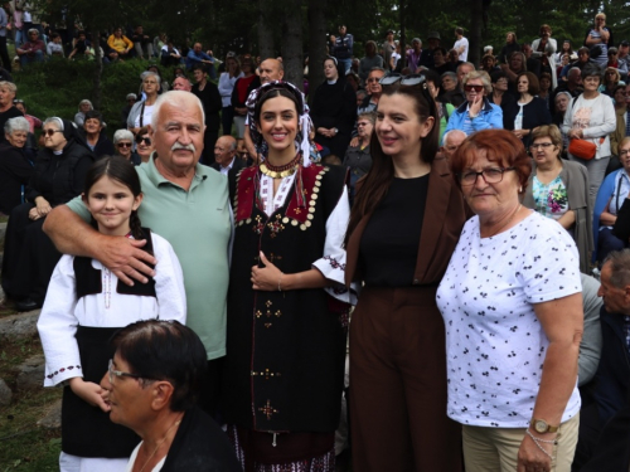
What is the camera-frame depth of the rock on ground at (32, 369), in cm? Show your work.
Opposite edges: (31, 355), (31, 389)
Physical size across the line of sight ~ 26.5 cm
Size in the image = 389 - 355 = 34 px
Focal length ~ 770 px
Depth = focal length * physical size / size in the image = 770 * 26.5 / 34 = 600.1 cm
